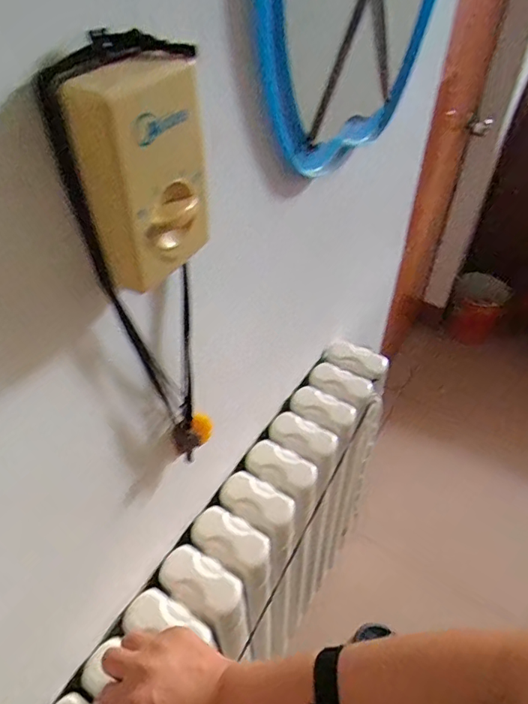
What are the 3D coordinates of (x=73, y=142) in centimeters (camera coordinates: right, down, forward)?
(-9.5, -10.4, 24.5)

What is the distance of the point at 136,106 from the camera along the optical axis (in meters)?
0.24

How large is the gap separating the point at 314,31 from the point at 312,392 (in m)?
0.46

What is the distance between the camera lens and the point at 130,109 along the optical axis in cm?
23.6

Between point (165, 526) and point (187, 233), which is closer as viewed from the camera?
point (187, 233)

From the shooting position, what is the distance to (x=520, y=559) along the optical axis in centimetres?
163.5

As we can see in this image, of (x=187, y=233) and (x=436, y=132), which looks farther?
(x=436, y=132)

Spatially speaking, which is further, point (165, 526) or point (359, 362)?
point (359, 362)

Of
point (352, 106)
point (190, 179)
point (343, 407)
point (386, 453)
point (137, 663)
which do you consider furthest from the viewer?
point (386, 453)

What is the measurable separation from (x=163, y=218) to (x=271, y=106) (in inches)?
7.04

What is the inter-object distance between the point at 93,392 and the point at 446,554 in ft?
5.39

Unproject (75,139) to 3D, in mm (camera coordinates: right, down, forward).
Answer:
(-93, -105, 244)

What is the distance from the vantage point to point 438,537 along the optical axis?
66.10 inches

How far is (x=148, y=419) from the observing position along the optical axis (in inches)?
16.95

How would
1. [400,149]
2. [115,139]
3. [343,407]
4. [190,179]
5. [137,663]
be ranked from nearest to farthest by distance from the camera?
[115,139] → [190,179] → [137,663] → [343,407] → [400,149]

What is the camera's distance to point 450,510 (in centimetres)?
168.2

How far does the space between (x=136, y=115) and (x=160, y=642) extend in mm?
434

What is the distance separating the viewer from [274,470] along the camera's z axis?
0.65 m

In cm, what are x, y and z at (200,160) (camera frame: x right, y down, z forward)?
(-3.8, -11.4, 29.4)

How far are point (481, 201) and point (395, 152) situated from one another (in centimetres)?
75.4

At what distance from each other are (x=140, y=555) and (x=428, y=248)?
5.153 feet

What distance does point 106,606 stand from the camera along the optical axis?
53.2cm

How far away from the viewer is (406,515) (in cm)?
168.0
